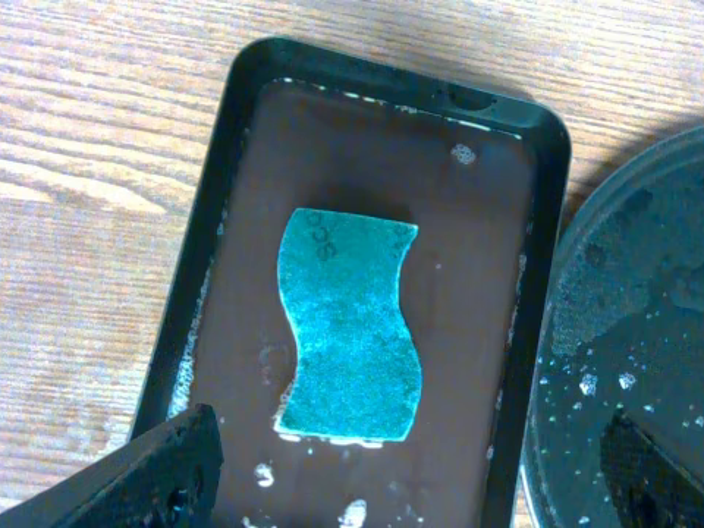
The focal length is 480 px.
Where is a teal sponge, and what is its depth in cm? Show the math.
Position in the image: (352, 326)
Edges: (348, 442), (350, 214)
Apparent size = sqrt((350 - 348)^2 + (442 - 214)^2) = 228 px
Physical size: about 11.6 cm
Distance = focal length * physical size / apparent size = 480 * 11.6 / 228 = 24.4 cm
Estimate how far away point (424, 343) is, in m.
0.272
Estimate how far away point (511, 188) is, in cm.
29.1
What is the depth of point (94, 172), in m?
0.264
